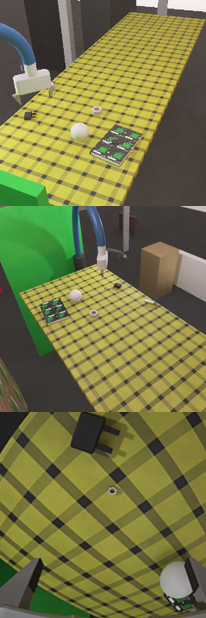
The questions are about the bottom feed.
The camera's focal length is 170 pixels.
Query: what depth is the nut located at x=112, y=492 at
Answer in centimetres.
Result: about 21.6 centimetres
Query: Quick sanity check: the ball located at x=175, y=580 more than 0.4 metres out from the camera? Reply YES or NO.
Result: NO
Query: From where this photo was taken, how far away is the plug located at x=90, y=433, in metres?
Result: about 0.165 metres
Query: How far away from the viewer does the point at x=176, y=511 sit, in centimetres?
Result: about 22.7 centimetres
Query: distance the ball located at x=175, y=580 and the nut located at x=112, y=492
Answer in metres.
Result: about 0.166 metres
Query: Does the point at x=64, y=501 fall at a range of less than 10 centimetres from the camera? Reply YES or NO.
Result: NO
